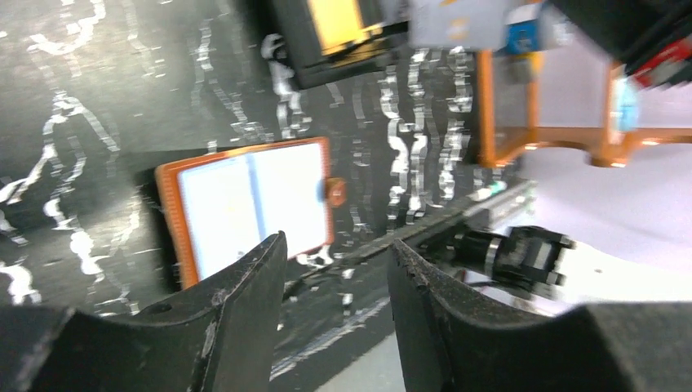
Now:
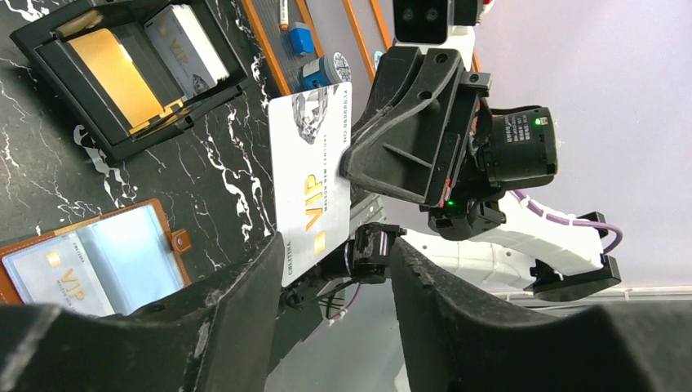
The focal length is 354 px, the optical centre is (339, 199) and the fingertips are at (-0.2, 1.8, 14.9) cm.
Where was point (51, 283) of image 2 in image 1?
[215, 210]
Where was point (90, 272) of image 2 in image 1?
[250, 205]
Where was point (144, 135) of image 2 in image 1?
[337, 63]
